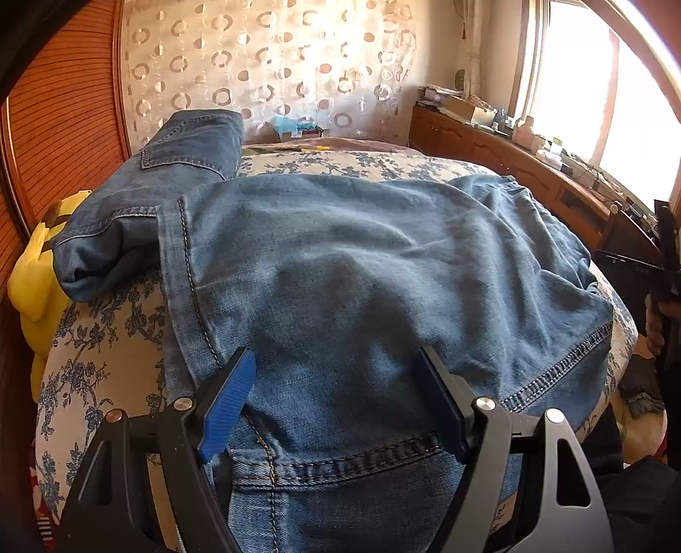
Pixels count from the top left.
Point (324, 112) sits 166.1 cm from the camera.
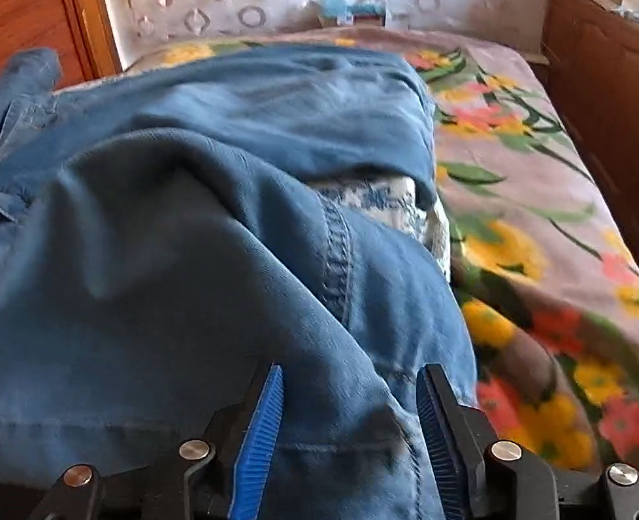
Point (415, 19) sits 174.0 cm from the camera.
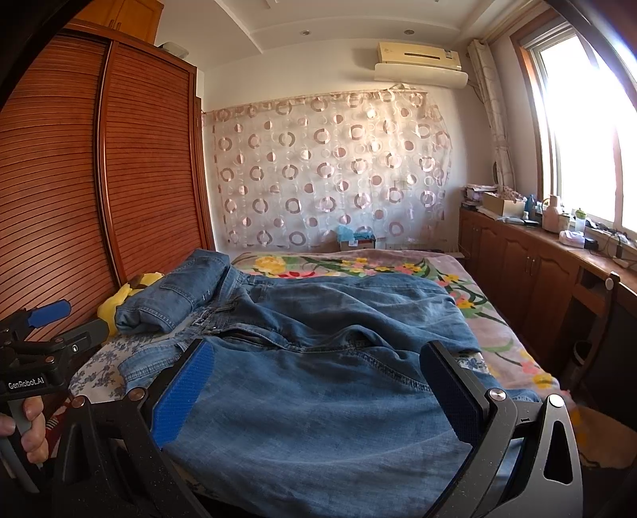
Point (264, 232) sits 222.6 cm from the camera.
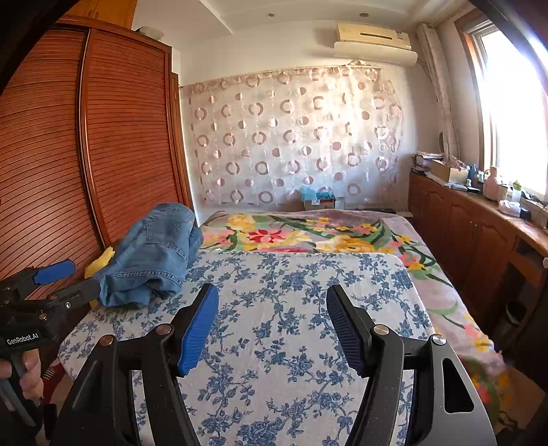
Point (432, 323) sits 52.5 cm from the camera.
